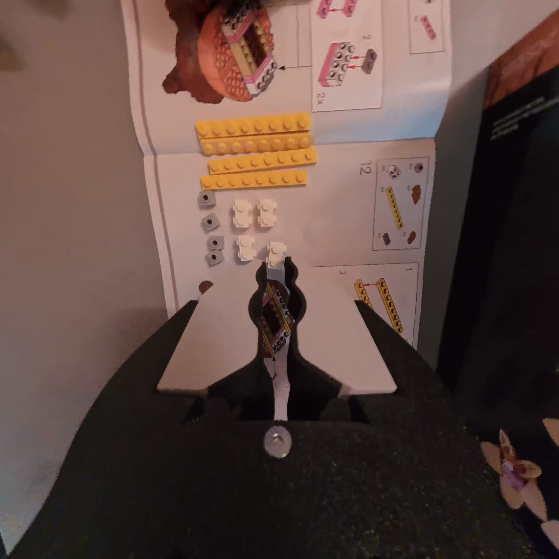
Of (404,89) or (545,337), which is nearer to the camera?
(545,337)

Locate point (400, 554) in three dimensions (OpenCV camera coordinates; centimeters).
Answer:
(1.9, 4.3, 3.6)

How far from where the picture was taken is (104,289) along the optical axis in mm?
164

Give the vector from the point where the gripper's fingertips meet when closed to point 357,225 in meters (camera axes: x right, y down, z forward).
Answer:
(0.052, -0.025, 0.008)

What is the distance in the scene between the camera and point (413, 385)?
0.210 feet

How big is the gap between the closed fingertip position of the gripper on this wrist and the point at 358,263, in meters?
0.056

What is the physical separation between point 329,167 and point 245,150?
52mm

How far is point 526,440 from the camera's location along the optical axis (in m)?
0.104

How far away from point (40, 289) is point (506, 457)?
294 millimetres

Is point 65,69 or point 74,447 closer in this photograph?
point 74,447

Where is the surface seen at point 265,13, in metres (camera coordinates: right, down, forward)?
(-0.008, -0.145, 0.128)

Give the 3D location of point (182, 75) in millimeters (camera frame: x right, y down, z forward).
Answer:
(-55, -116, 133)

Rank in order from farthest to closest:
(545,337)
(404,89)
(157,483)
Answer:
(404,89) > (545,337) > (157,483)

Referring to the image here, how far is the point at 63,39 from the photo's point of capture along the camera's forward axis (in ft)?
0.439

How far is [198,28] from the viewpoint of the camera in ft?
0.427

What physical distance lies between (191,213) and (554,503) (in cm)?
21.9

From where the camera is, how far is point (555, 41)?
0.099m

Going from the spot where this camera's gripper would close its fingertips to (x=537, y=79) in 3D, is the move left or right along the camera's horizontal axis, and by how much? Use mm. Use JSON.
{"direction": "right", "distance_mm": 118}

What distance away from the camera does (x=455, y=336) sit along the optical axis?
15.1cm

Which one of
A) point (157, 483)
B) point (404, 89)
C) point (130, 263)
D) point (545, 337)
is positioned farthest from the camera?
point (130, 263)

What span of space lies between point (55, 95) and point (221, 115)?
102 millimetres

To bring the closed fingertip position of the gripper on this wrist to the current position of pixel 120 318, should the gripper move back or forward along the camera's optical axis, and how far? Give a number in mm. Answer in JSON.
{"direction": "forward", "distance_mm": 25}

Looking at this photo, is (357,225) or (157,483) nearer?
(157,483)

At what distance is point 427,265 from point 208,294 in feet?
0.462

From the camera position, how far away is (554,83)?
0.099m

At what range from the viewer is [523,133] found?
0.367 ft

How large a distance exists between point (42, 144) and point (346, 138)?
0.614 ft
